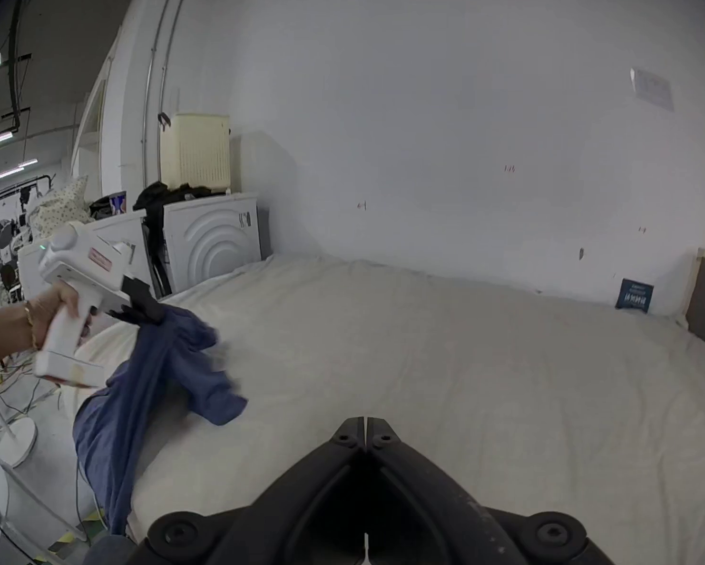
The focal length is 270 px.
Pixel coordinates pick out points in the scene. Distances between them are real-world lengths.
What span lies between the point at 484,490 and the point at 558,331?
548 mm

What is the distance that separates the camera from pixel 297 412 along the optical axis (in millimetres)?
385

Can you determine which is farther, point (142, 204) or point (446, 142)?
point (142, 204)

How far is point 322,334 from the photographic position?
2.003 ft

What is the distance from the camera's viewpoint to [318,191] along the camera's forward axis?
4.406 ft

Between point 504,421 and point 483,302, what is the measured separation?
0.50 meters

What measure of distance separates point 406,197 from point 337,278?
0.47 m

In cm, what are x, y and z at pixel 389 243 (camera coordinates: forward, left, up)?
(122.3, -17.0, 17.9)

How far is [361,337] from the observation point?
598mm

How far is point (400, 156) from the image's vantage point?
1.08 meters

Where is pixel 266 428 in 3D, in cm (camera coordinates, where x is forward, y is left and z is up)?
(35.2, 13.2, -21.5)

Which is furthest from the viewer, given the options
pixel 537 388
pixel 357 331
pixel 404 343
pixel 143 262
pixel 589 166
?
pixel 143 262

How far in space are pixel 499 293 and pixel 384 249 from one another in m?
0.56

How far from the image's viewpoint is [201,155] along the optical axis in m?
1.26

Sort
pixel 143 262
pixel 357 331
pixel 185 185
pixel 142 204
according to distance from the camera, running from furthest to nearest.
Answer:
pixel 185 185 → pixel 142 204 → pixel 143 262 → pixel 357 331

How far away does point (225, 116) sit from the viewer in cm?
131.0

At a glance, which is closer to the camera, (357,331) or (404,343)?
(404,343)

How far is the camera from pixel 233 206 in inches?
50.08

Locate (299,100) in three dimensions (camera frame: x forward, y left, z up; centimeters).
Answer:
(123.3, 29.6, 97.7)

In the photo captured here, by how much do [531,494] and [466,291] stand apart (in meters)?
0.73

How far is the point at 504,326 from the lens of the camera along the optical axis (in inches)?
24.84

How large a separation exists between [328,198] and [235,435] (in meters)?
1.18

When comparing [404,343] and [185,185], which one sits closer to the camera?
[404,343]
